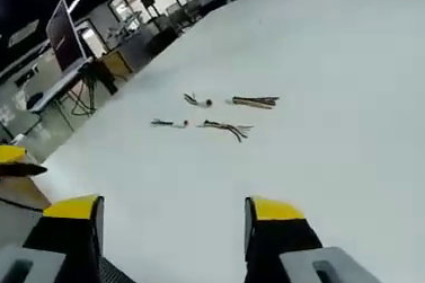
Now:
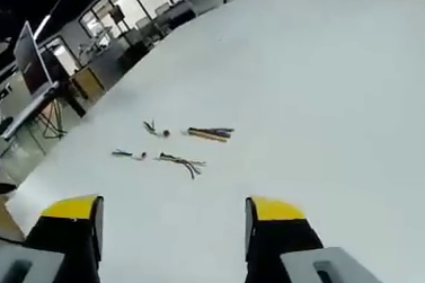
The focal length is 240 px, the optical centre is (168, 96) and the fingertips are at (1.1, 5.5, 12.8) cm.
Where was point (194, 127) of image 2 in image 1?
[238, 96]
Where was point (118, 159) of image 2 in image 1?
[157, 128]
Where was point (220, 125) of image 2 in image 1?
[264, 95]
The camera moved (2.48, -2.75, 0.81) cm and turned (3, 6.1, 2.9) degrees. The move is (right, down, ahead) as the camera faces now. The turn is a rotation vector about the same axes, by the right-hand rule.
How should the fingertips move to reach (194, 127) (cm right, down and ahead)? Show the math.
Match in image 1: (238, 96)
Lens distortion: too large to triangulate
Estimated depth: about 32.6 cm
Right of the camera = (x - centre x) * depth / focal length = (194 - 168) * 32.6 / 240 = 3.5 cm
Down from the camera = (y - centre y) * depth / focal length = (127 - 96) * 32.6 / 240 = 4.2 cm
From the fingertips = (right, down, depth) - fingertips = (3.5, 4.2, 32.6) - (1.1, 5.5, 12.8) = (2.4, -1.3, 19.8) cm
Would the fingertips close on that exact spot? no
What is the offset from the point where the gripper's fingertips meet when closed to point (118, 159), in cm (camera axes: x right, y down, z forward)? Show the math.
Match in image 1: (157, 128)
Lens distortion: too large to triangulate
Estimated depth: about 37.6 cm
Right of the camera: about -8.0 cm
Down from the camera: about 10.2 cm
From the fingertips = (right, down, depth) - fingertips = (-8.0, 10.2, 37.6) - (1.1, 5.5, 12.8) = (-9.1, 4.7, 24.8) cm
Would the fingertips close on that exact spot? no
